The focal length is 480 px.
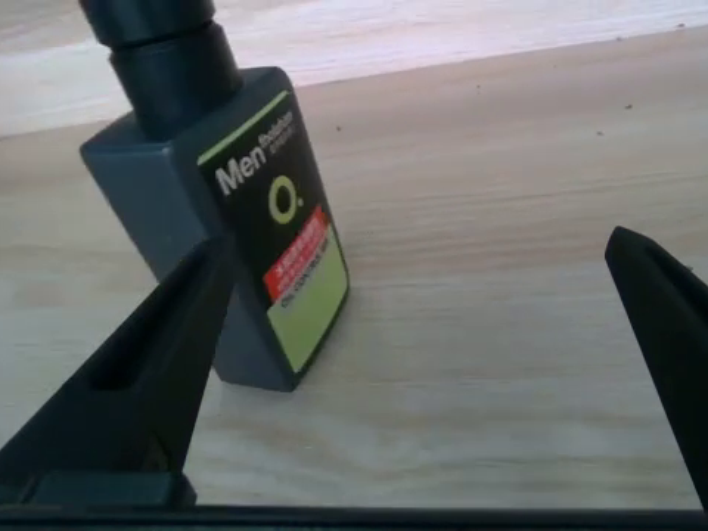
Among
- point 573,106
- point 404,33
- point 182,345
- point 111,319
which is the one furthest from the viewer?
point 404,33

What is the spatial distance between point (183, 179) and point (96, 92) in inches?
17.18

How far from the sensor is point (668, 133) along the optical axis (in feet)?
0.840

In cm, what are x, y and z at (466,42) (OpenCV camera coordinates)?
(9.9, -19.6, 41.5)

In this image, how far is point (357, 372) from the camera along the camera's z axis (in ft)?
0.573

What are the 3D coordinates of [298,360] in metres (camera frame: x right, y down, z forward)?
(-0.020, 0.035, 0.178)

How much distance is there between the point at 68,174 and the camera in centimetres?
39.2

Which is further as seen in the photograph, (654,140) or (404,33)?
(404,33)

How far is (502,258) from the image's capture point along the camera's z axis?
208 mm

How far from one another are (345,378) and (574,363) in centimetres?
7.9

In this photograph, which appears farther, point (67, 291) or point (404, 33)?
point (404, 33)

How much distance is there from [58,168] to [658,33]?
50.4 cm

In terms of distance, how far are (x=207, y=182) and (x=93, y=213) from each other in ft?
0.746

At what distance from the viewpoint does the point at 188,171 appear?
0.128 metres

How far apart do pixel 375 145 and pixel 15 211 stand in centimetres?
25.6

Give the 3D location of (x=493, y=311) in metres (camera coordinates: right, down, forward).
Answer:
(0.054, 0.018, 0.183)

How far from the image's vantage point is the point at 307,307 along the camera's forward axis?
0.182m

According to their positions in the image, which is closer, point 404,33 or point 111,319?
point 111,319

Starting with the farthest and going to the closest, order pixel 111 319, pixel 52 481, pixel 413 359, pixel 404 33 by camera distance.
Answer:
pixel 404 33, pixel 111 319, pixel 413 359, pixel 52 481

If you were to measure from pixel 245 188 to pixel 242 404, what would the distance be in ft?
0.259

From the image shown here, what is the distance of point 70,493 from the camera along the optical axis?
60 millimetres

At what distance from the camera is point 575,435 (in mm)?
134

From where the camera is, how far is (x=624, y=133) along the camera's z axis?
0.267 metres
